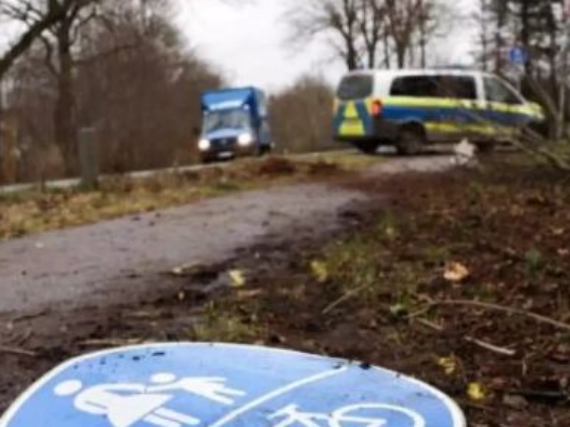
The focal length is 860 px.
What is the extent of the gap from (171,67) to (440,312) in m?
36.8

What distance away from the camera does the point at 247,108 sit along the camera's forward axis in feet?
85.0

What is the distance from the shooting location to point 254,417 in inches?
86.1

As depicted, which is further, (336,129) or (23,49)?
(23,49)

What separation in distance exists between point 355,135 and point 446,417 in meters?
16.7

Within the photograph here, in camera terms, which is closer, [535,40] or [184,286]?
[184,286]

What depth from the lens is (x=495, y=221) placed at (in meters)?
6.90

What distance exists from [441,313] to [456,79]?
12786 mm

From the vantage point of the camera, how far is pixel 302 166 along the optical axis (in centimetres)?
1379

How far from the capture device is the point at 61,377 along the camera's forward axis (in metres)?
2.47

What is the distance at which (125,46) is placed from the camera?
1089 inches

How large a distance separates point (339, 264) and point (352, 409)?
2.60 m

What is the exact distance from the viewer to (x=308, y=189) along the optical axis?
10995mm

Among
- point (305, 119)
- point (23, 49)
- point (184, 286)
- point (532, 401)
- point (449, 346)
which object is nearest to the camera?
point (532, 401)

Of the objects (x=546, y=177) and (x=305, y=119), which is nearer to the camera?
(x=546, y=177)

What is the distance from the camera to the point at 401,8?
4191 cm

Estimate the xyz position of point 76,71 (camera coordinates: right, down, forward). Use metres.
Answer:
(-7.88, -5.35, 33.18)

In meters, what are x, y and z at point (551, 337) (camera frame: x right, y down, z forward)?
(1.05, 0.49, 3.32)

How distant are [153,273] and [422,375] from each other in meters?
2.34

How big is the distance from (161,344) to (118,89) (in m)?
33.8

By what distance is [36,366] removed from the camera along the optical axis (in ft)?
10.1

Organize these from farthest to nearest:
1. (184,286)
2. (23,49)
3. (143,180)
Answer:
(23,49)
(143,180)
(184,286)

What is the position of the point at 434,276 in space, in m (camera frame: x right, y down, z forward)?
(0.79, 0.33, 4.47)
